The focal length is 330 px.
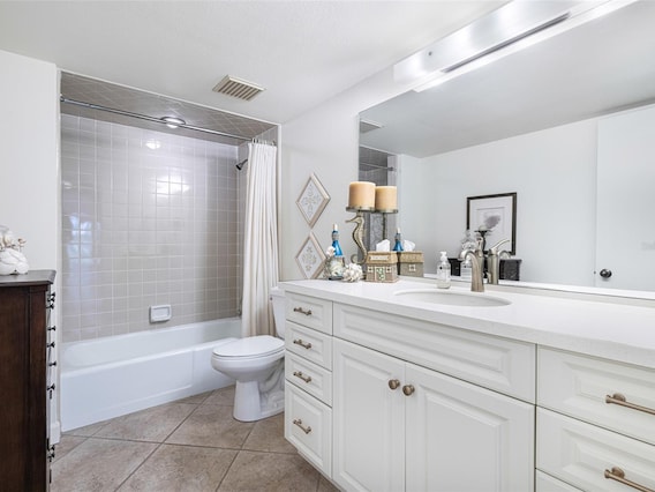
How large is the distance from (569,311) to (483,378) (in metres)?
0.38

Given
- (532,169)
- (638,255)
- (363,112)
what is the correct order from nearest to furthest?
1. (638,255)
2. (532,169)
3. (363,112)

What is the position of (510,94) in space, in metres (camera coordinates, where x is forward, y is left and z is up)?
(1.48, -0.80, 0.67)

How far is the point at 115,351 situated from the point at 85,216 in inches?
45.6

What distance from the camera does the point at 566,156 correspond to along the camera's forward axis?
1.30 meters

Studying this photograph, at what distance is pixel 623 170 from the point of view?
117 centimetres

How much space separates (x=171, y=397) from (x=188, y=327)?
0.80 metres

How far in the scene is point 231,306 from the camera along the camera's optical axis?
3.42 m

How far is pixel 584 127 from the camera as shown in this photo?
127 centimetres

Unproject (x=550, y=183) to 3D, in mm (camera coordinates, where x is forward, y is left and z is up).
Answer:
(1325, -871, 246)

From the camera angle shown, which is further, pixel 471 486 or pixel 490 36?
pixel 490 36

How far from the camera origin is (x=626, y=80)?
119 cm

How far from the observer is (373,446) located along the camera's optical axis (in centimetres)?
122

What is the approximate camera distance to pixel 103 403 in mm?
2088

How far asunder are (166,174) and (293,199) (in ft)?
4.22

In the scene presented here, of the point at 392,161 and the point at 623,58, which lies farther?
the point at 392,161

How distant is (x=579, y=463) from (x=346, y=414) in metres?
0.77

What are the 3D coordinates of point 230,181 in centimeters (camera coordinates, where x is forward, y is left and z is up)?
(341, 103, 67)

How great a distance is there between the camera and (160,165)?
2969 millimetres

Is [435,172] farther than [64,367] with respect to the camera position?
No

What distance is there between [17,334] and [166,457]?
3.92 feet

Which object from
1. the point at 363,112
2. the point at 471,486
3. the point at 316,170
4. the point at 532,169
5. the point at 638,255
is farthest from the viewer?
the point at 316,170

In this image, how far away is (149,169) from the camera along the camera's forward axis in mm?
2913
